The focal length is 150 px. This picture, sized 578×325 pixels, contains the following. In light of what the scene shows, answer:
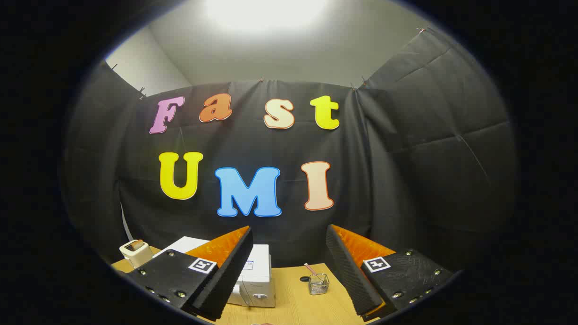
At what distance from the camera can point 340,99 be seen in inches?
37.64

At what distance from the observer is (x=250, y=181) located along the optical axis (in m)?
0.769

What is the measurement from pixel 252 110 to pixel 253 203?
60.4 centimetres

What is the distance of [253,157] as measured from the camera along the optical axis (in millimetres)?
799

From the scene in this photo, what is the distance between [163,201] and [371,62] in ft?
9.877

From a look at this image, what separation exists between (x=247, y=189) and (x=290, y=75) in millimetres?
2143

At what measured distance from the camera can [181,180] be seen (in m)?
0.722

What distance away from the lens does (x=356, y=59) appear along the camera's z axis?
1.649m

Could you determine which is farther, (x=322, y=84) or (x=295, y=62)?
(x=295, y=62)

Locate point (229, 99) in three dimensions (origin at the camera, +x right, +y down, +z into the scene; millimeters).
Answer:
(-381, -463, 865)

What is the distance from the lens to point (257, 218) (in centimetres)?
73.4

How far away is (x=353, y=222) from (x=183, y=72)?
345.8 cm

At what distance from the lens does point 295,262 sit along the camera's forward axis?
2.285 feet

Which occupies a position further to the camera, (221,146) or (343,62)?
(343,62)

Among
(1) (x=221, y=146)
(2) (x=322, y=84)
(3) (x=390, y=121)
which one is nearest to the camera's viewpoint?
(3) (x=390, y=121)

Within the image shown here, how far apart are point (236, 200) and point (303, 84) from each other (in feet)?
3.143

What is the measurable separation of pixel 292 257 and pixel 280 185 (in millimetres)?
478

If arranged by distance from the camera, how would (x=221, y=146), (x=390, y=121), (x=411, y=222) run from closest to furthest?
1. (x=411, y=222)
2. (x=390, y=121)
3. (x=221, y=146)

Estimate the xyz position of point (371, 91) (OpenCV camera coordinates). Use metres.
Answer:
(0.515, -0.523, 0.781)

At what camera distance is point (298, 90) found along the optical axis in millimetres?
938

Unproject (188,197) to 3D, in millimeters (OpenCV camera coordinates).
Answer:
(-559, 217, 708)

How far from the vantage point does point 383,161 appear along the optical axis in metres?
0.688

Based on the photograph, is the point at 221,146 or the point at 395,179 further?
the point at 221,146
